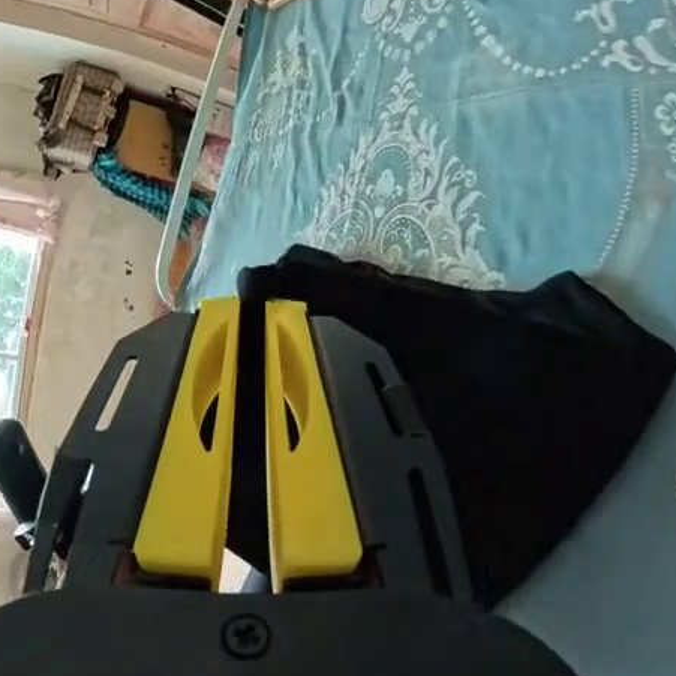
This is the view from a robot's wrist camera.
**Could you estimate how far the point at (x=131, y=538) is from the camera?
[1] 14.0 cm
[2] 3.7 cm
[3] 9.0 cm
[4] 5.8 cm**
4

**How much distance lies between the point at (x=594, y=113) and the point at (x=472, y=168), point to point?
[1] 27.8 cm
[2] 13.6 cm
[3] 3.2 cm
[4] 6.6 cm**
2

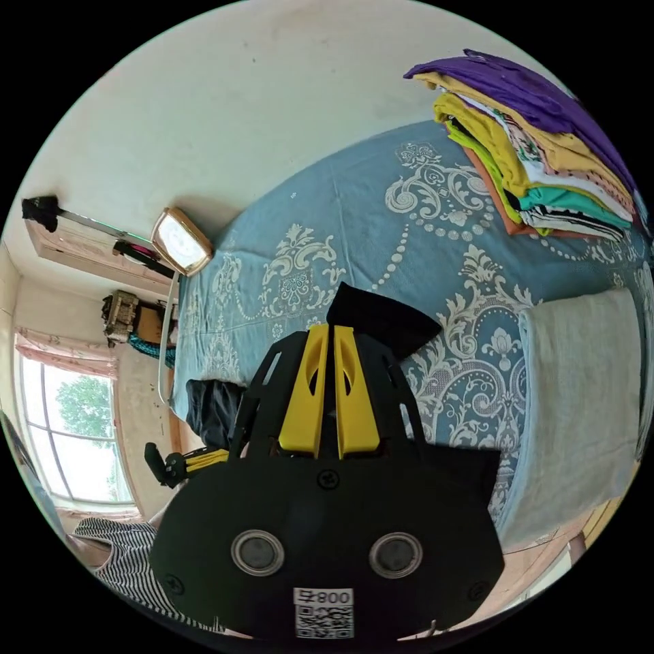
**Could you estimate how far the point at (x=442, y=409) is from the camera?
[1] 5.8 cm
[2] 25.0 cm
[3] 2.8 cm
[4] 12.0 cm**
2

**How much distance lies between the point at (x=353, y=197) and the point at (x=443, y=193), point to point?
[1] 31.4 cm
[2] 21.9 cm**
2

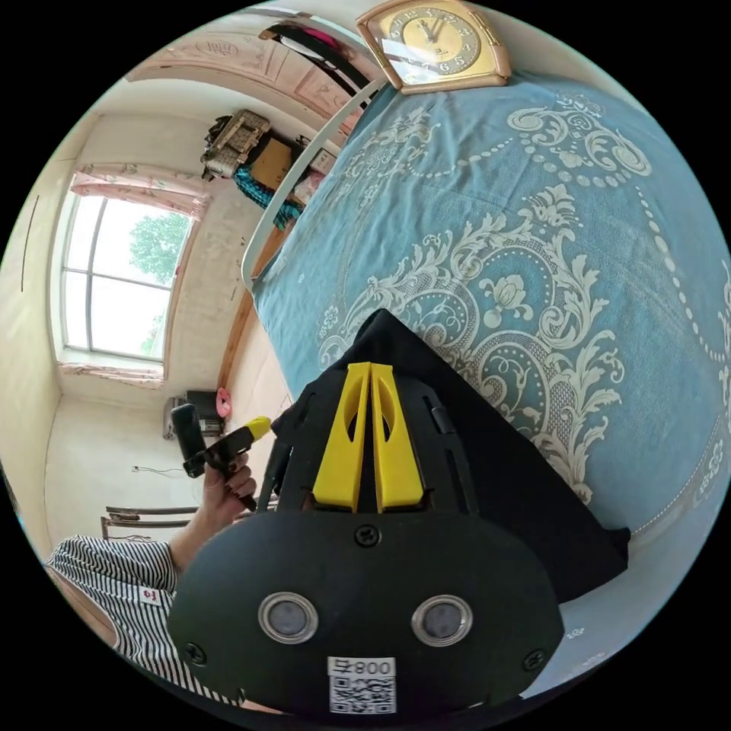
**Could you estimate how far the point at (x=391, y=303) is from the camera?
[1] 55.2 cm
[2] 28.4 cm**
2

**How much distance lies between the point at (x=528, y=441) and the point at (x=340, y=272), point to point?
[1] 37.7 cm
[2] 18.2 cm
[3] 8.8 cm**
1

